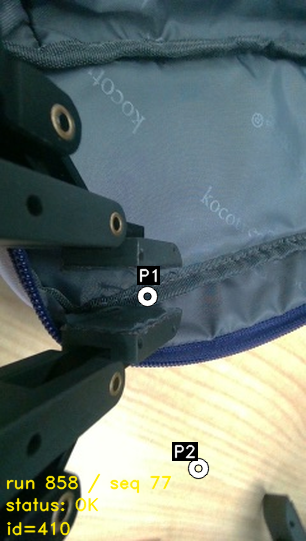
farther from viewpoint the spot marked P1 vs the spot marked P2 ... spot marked P2
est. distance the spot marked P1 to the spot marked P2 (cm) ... 11.1
